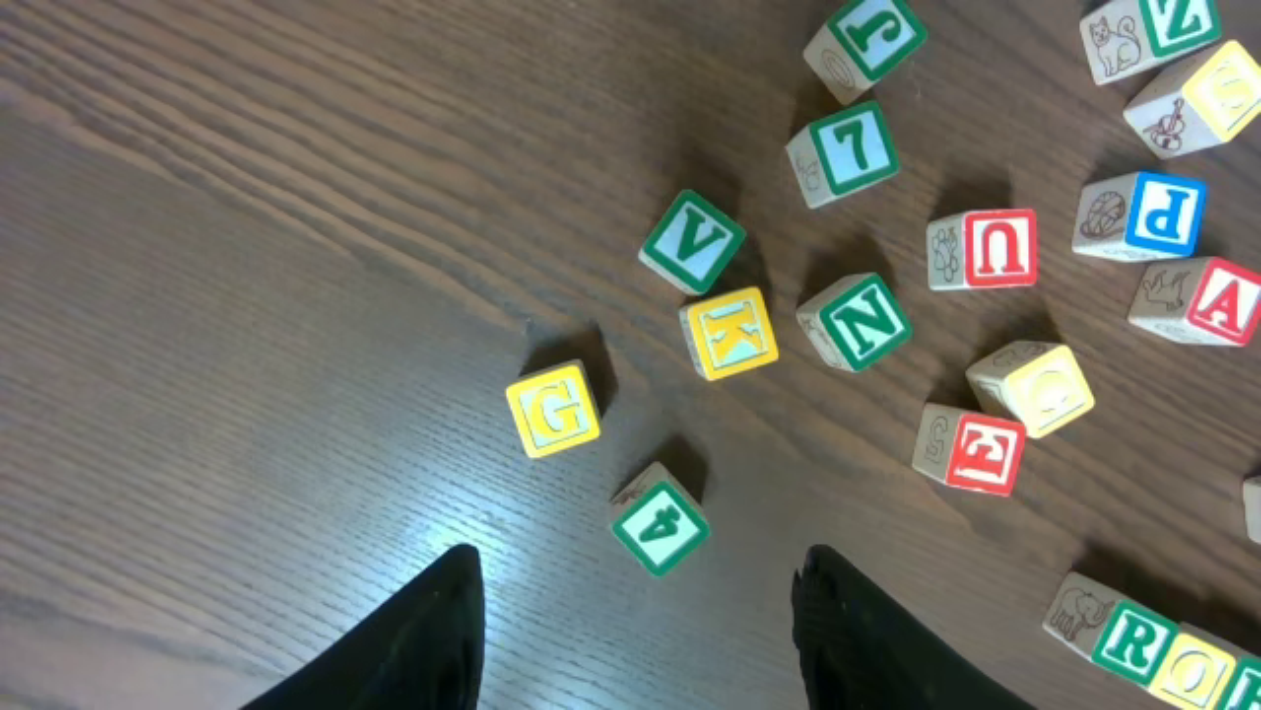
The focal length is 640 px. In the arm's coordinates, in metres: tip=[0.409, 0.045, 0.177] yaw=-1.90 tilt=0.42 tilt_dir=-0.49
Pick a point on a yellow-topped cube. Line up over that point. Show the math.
Yellow-topped cube: pixel (548, 395)
Spot straight below the gripper: (604, 426)
Offset right in the picture ≈ -0.021 m
Offset up in the picture ≈ 0.012 m
Picture right, in the arm's axes = (cos(yaw), sin(yaw)) = (cos(-1.90), sin(-1.90)) = (-0.323, -0.946)
Picture up, in the arm's axes = (-sin(yaw), cos(yaw)) = (0.946, -0.323)
Move = offset right × picture right + offset up × picture up = -0.021 × (-0.323, -0.946) + 0.012 × (0.946, -0.323) = (0.018, 0.016) m
Goal = tip + move = (0.409, 0.045) + (0.018, 0.016) = (0.427, 0.061) m
Distance to move = √(0.018² + 0.016²) = 0.024 m
Lined up before the move (within 0.02 m)? 0.024 ≥ 0.02, so no
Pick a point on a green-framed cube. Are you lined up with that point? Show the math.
Green-framed cube: pixel (694, 243)
Spot straight below the gripper: (604, 426)
Offset right in the picture ≈ 0.035 m
Offset up in the picture ≈ 0.071 m
Picture right, in the arm's axes = (cos(yaw), sin(yaw)) = (cos(-1.90), sin(-1.90)) = (-0.323, -0.946)
Picture up, in the arm's axes = (-sin(yaw), cos(yaw)) = (0.946, -0.323)
Move = offset right × picture right + offset up × picture up = 0.035 × (-0.323, -0.946) + 0.071 × (0.946, -0.323) = (0.056, -0.056) m
Goal = tip + move = (0.409, 0.045) + (0.056, -0.056) = (0.465, -0.011) m
Distance to move = √(0.056² + (-0.056)²) = 0.079 m
Lined up (within 0.02 m)? 0.079 ≥ 0.02, so no
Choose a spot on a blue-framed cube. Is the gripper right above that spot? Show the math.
Blue-framed cube: pixel (1139, 210)
Spot straight below the gripper: (604, 426)
Offset right in the picture ≈ 0.214 m
Offset up in the picture ≈ 0.087 m
Picture right, in the arm's axes = (cos(yaw), sin(yaw)) = (cos(-1.90), sin(-1.90)) = (-0.323, -0.946)
Picture up, in the arm's axes = (-sin(yaw), cos(yaw)) = (0.946, -0.323)
Move = offset right × picture right + offset up × picture up = 0.214 × (-0.323, -0.946) + 0.087 × (0.946, -0.323) = (0.013, -0.231) m
Goal = tip + move = (0.409, 0.045) + (0.013, -0.231) = (0.422, -0.186) m
Distance to move = √(0.013² + (-0.231)²) = 0.231 m
Lined up (within 0.02 m)? 0.231 ≥ 0.02, so no
